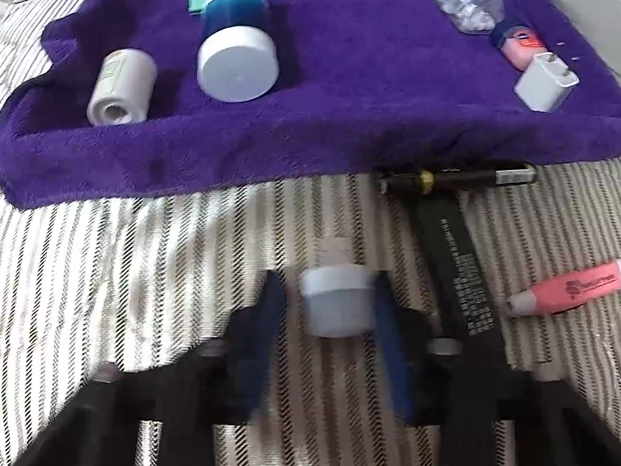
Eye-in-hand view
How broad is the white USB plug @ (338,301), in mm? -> 24 millimeters.
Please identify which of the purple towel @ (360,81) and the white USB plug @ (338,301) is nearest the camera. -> The white USB plug.
